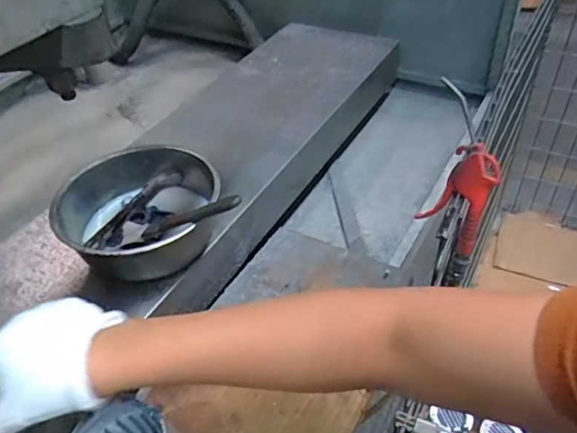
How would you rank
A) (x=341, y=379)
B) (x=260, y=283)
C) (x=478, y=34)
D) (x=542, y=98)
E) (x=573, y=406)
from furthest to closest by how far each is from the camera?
(x=542, y=98)
(x=478, y=34)
(x=260, y=283)
(x=341, y=379)
(x=573, y=406)

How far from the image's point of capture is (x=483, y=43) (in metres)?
0.93

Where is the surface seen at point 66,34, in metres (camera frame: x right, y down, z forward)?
(-0.125, -0.103, 0.293)

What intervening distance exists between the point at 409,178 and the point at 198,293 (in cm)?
43.3

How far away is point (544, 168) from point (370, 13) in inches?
30.32

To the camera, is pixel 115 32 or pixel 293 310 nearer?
pixel 293 310

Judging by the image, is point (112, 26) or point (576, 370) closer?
point (576, 370)

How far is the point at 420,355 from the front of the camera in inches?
13.39

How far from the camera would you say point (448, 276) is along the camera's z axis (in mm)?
628

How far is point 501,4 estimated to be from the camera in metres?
0.87

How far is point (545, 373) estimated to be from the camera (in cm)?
27.2

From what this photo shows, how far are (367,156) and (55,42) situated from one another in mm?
713

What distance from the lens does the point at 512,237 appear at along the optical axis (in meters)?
1.46

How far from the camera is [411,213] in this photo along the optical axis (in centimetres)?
80.5

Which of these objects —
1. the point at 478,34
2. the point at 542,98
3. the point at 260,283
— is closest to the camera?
the point at 260,283

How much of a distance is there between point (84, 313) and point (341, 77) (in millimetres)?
647

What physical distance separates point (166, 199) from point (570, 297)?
527 mm

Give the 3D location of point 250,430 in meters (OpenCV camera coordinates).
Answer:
(-0.037, 0.212, 0.503)

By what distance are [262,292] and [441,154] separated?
436mm

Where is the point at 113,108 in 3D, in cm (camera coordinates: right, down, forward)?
(-37.9, -23.4, 112.1)

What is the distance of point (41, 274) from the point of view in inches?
24.35

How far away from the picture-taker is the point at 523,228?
149.0cm

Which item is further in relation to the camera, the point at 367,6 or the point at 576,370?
the point at 367,6
